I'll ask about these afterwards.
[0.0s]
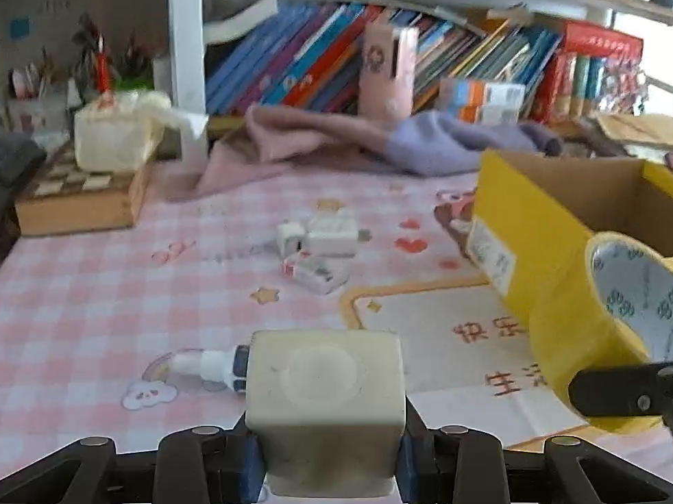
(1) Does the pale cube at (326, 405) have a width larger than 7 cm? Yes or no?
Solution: No
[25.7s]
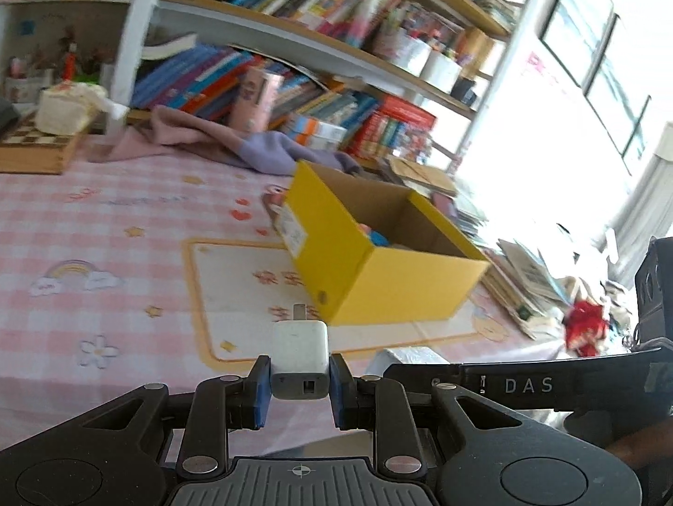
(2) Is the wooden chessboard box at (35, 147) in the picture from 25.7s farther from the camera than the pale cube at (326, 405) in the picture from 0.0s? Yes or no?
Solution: Yes
